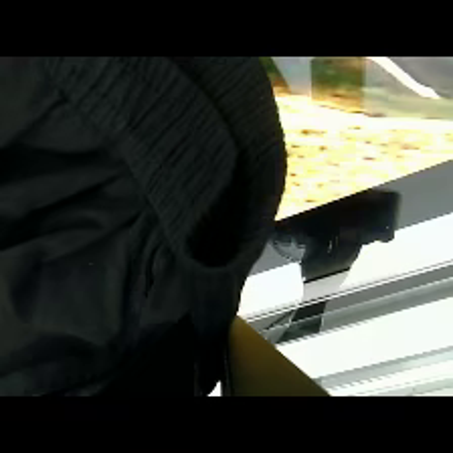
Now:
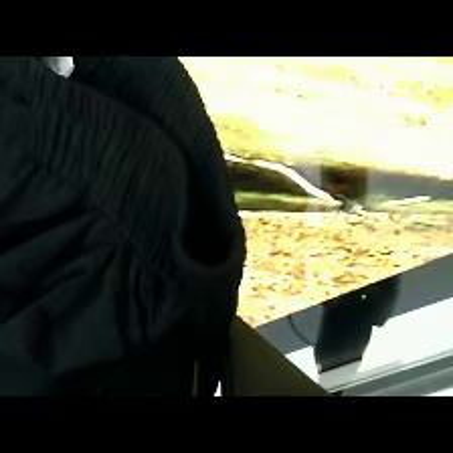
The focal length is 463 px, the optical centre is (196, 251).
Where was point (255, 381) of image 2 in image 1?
on the gripper
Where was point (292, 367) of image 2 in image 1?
on the gripper
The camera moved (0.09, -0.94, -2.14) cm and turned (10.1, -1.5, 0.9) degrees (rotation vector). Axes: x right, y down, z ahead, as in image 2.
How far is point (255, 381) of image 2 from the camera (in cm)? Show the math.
Match in image 1: it moves with the camera, so can't triangulate
Estimated depth ~ 12.0 cm
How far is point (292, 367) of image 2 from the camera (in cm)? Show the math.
Match in image 1: it moves with the camera, so can't triangulate
Estimated depth ~ 12.5 cm
